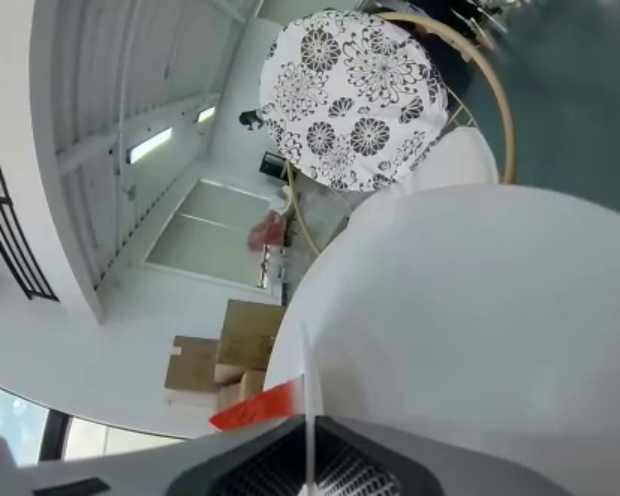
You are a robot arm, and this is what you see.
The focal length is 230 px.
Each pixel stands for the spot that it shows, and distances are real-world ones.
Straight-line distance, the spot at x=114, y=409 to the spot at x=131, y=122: 328 centimetres.
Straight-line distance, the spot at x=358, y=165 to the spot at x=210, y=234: 394 centimetres.
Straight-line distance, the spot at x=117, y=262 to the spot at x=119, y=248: 23 centimetres.
